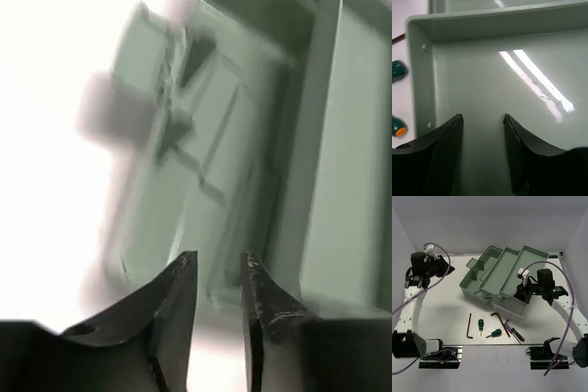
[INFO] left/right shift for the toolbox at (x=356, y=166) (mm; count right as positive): 139
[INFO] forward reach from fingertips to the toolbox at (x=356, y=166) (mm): 224
